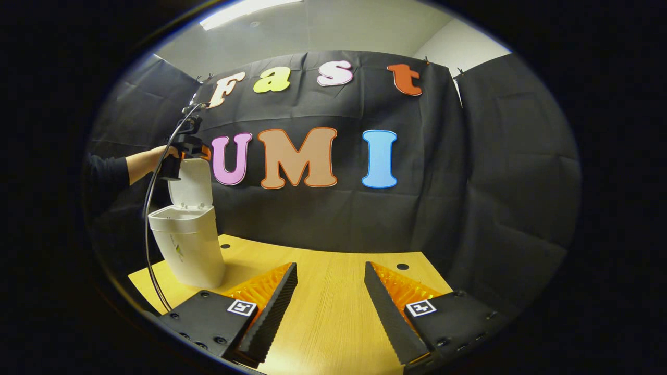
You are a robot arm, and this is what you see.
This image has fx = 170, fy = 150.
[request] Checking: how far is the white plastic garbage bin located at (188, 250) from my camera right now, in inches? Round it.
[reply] about 12 in
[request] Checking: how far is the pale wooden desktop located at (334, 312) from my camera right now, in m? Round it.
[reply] about 0.38 m
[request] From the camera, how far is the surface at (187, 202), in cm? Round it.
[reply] about 44 cm
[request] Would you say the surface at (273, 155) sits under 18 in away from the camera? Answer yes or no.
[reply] no
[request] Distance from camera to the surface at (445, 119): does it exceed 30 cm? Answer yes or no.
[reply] yes
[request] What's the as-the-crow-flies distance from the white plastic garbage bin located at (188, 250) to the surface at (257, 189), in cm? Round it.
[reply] about 50 cm
